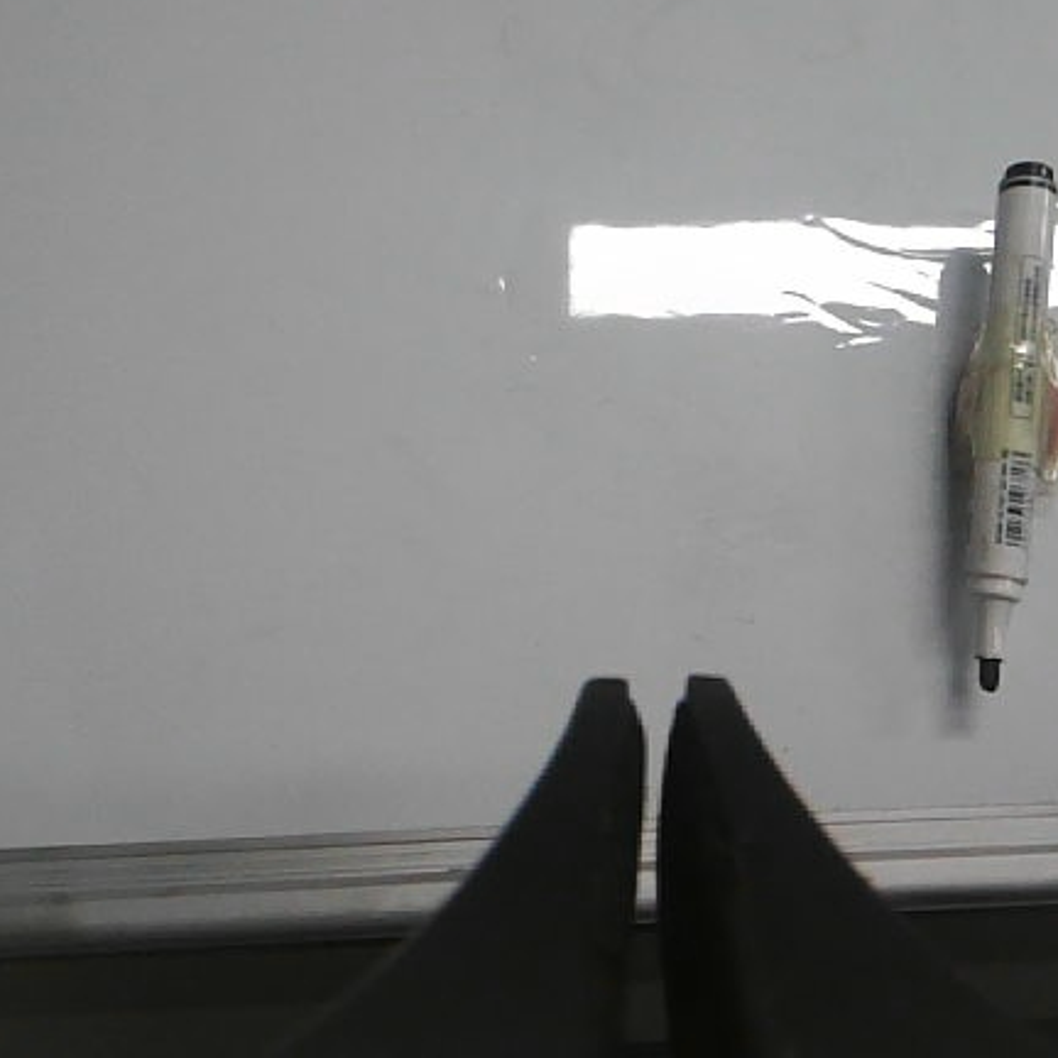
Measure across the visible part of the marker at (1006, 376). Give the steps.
Real size ≈ 13.6 cm
Edge pixels: (992, 689), (1016, 163)
Size in pixels = √((1016 − 992)² + (689 − 163)²) = 527 px
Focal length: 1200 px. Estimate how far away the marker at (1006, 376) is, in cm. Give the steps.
Depth = focal length × real size ÷ size in pixels = 1200 × 13.6 ÷ 527 = 31.0 cm
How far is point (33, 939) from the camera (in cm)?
24.7
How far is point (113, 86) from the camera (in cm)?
32.3
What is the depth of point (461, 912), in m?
0.075
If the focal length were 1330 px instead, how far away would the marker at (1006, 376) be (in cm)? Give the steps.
Depth = focal length × real size ÷ size in pixels = 1330 × 13.6 ÷ 527 = 34.3 cm
